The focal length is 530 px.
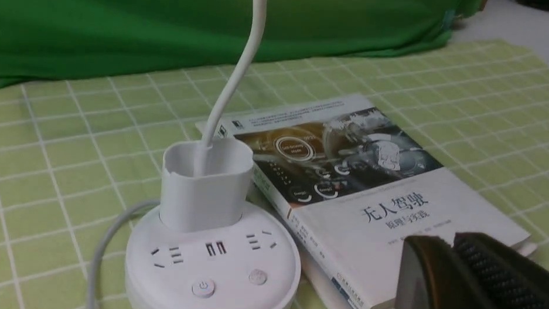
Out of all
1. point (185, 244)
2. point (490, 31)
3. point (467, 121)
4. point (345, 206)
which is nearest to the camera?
point (185, 244)

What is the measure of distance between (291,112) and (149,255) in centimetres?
24.1

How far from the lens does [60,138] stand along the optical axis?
52.2 centimetres

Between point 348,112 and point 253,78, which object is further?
point 253,78

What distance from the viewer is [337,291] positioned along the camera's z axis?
418mm

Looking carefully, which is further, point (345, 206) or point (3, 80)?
point (3, 80)

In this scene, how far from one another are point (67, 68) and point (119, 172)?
17.8 centimetres

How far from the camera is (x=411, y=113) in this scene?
26.38 inches

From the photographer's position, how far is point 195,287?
373 mm

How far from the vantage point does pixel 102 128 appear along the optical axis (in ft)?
1.79

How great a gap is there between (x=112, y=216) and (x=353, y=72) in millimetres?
408

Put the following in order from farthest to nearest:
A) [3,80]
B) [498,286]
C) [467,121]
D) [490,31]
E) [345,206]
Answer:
[490,31]
[467,121]
[3,80]
[345,206]
[498,286]

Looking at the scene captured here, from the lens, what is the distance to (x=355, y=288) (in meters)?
0.40

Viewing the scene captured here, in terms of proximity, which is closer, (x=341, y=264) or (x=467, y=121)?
(x=341, y=264)

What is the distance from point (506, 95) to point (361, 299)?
0.47m

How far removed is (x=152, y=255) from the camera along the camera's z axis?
0.39 m

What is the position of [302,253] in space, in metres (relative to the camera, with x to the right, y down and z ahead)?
(0.023, 0.083, 0.447)

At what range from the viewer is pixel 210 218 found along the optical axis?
0.41m

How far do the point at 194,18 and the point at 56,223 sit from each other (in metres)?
0.32

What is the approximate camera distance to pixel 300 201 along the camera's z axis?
0.46 m

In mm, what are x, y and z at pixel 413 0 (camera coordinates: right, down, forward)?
(207, -230, 796)

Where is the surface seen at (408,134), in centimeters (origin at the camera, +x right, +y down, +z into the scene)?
(15.7, -2.4, 63.0)

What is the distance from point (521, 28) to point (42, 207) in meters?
0.86
